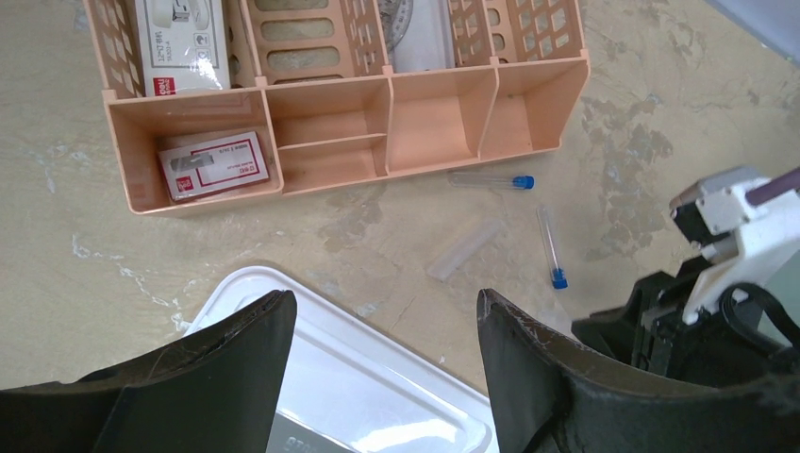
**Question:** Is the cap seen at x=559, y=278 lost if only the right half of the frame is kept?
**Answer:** no

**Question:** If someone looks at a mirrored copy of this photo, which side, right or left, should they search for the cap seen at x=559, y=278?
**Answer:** left

